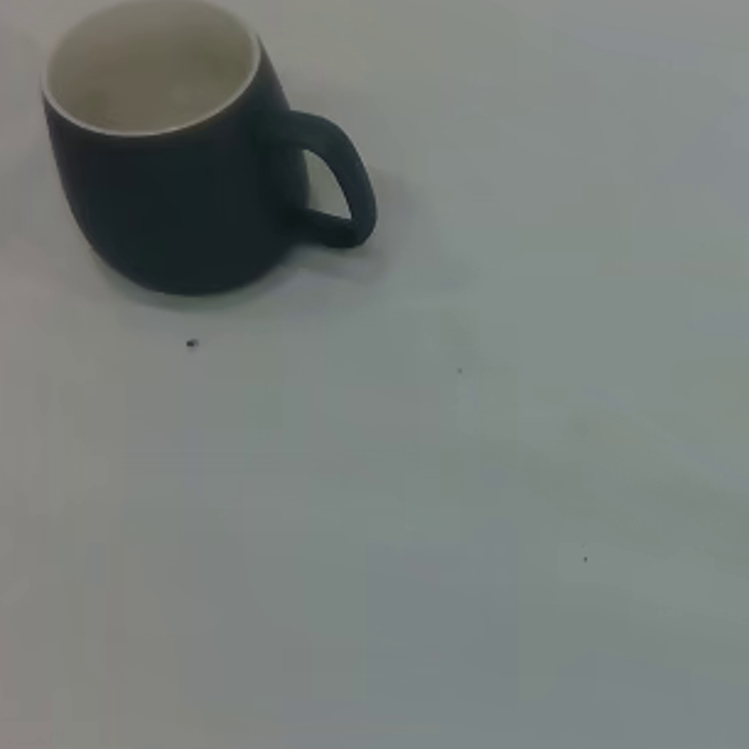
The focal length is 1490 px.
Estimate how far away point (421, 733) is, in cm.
50.6
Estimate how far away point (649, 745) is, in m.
0.503
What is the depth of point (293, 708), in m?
0.511
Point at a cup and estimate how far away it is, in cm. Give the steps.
Pixel: (182, 148)
Opposite edges: (62, 188), (289, 106)
Span in pixels = √((289 - 62)² + (188 - 106)²) = 241 px
True span ≈ 9.1 cm
Depth = focal length · true span / span in pixels = 1490 · 9.1 / 241 = 56.3 cm
